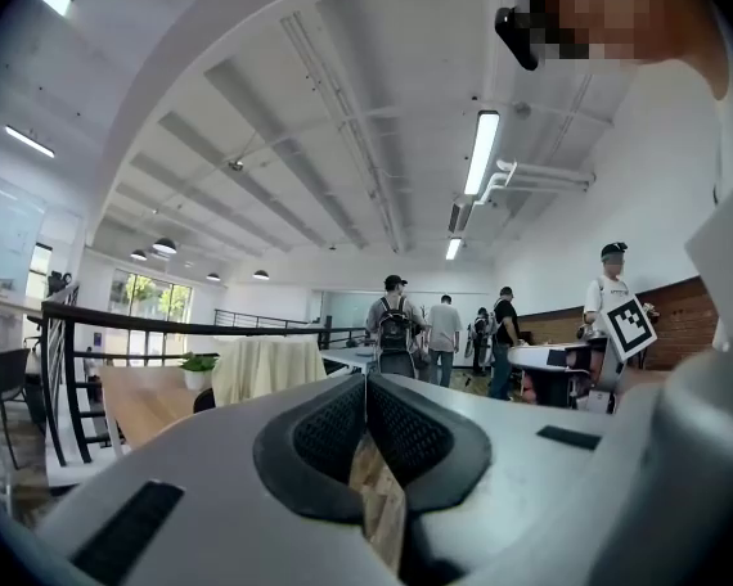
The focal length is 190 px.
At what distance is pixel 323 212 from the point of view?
15.451ft

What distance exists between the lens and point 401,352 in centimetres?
182.3

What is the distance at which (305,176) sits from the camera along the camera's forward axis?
3.171 meters

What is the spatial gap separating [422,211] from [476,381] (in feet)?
13.557

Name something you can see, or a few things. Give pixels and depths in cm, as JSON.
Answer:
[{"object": "garment", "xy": [265, 369], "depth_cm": 48.3}]

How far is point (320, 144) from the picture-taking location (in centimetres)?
251.4

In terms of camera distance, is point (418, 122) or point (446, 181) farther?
point (446, 181)

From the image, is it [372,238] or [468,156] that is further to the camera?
[372,238]

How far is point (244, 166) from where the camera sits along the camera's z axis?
115.02 inches

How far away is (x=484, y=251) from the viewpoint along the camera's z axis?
5.302 metres

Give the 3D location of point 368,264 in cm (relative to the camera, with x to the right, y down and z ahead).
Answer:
(6.6, -97.7, 647.9)

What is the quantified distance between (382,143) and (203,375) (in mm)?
3163

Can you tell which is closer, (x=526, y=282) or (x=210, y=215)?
(x=526, y=282)

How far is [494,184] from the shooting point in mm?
1988

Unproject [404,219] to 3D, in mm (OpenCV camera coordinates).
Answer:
(917, -1771, 4412)

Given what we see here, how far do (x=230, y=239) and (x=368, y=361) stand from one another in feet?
21.622

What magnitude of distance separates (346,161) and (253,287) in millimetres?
6011

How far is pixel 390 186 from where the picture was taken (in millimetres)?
3136
